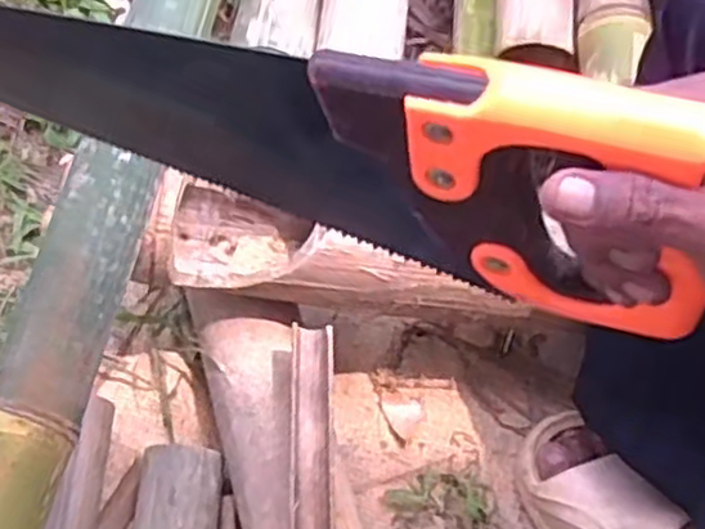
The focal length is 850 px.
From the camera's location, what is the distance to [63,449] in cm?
47.1

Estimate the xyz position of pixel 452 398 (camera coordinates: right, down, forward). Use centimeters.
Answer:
(8.1, 11.0, 71.8)

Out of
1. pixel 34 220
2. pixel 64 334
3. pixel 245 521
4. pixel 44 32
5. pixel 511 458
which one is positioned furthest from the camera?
pixel 34 220

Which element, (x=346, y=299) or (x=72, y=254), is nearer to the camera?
(x=72, y=254)

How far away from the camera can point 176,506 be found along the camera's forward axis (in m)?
0.610

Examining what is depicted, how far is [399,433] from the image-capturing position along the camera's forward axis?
692mm

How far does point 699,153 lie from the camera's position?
0.941 feet

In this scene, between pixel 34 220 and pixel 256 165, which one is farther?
pixel 34 220

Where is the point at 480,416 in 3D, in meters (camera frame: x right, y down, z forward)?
(0.102, 0.123, 0.712)

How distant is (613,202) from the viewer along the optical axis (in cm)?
28.6

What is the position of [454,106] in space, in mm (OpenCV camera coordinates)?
(35, -55, 301)

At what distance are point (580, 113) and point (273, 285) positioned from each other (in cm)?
36.0

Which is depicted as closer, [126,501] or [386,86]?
[386,86]

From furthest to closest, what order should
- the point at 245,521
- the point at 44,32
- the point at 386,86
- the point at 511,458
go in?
1. the point at 511,458
2. the point at 245,521
3. the point at 44,32
4. the point at 386,86

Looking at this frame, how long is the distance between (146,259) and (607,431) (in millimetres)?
346

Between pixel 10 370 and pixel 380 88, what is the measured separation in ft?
0.938

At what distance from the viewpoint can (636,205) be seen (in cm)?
28.5

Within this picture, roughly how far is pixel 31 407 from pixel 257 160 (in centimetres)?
19.9

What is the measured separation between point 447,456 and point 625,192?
0.442 m

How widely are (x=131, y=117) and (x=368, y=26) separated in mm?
411

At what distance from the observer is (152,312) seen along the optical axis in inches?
28.64

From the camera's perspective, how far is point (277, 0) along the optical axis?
75.8 centimetres

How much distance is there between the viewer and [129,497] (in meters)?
0.657
